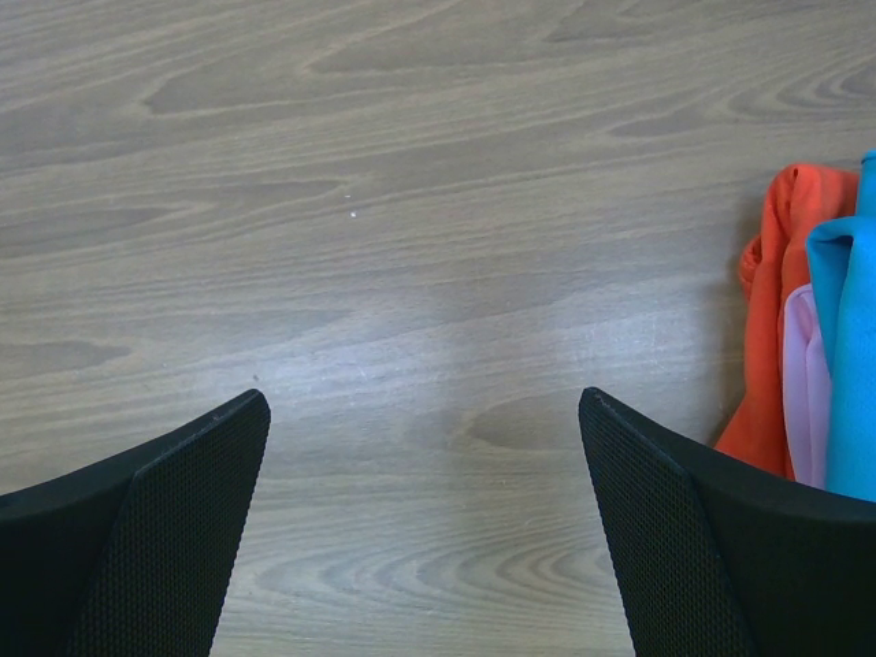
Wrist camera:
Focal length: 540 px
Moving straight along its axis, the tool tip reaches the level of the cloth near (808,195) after 10cm.
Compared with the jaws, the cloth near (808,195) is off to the right.
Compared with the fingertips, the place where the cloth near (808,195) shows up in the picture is higher.
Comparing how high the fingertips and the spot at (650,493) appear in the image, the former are higher.
